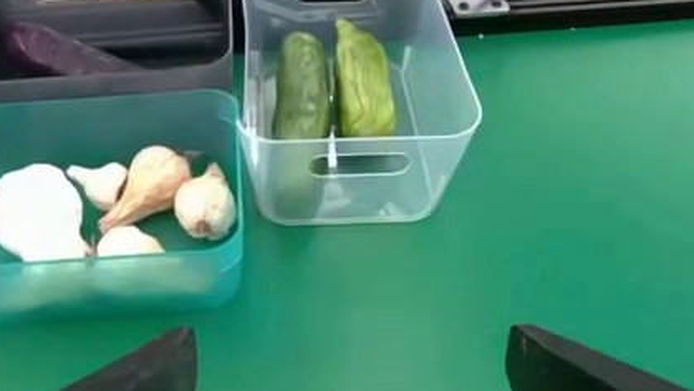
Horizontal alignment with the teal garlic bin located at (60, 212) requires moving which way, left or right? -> Confirmed: left.
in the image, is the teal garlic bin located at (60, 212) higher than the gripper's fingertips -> Yes.
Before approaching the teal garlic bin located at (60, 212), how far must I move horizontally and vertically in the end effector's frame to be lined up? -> It's 6.1 in left and 1.2 in down in the gripper's frame.
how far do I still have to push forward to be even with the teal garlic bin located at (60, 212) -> Still 8.7 in.
